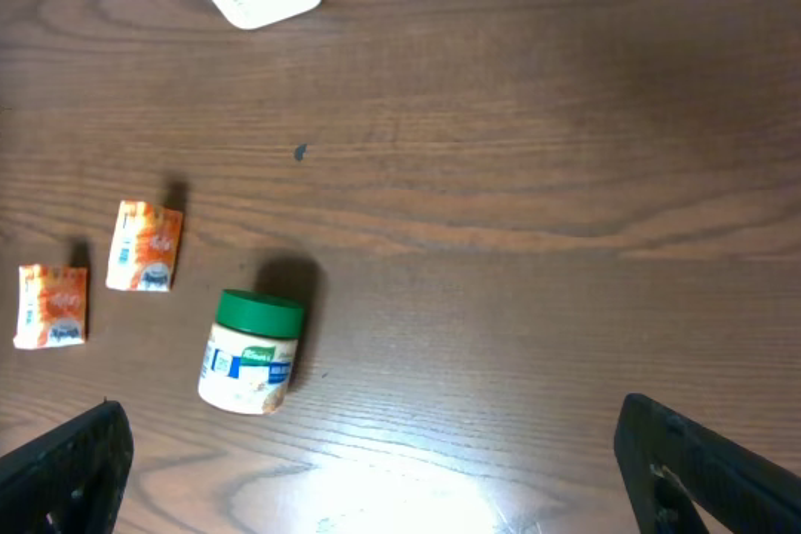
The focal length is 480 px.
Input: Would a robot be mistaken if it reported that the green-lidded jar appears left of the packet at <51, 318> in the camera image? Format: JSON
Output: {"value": "yes"}
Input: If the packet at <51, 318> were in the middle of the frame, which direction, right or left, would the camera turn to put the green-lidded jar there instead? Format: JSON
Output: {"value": "right"}
